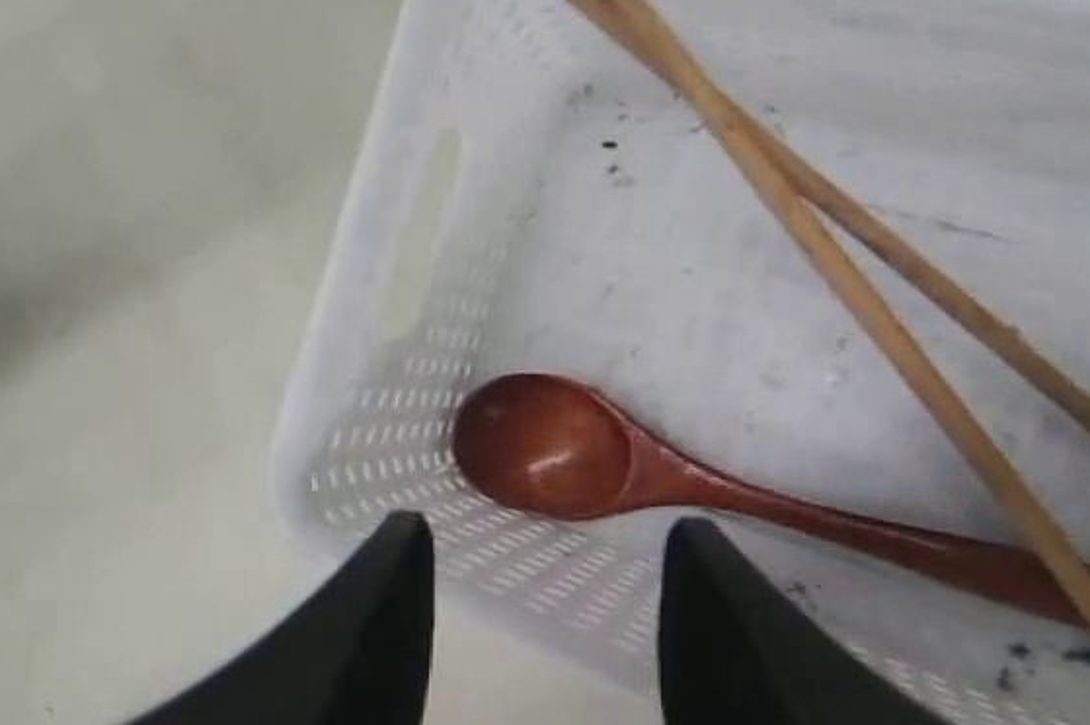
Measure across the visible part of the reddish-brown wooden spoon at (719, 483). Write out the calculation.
Physical span ≈ 15.4 cm
Edge pixels: (452, 424), (1031, 553)
Apparent span = sqrt((1031 - 452)^2 + (553 - 424)^2) = 593 px
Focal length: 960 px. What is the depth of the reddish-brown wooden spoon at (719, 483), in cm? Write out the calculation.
Depth = focal length * physical span / apparent span = 960 * 15.4 / 593 = 24.9 cm
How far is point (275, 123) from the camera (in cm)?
31.6
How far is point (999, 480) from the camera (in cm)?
24.8
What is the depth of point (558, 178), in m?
0.288
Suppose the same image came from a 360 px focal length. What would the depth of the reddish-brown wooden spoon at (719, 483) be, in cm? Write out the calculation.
Depth = focal length * physical span / apparent span = 360 * 15.4 / 593 = 9.3 cm
